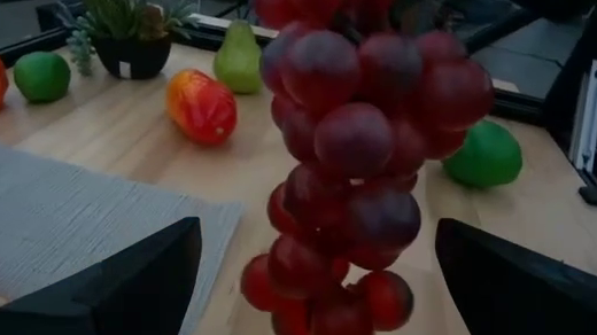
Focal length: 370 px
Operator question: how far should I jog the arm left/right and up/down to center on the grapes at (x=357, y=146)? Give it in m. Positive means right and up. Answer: +0.006, +0.031
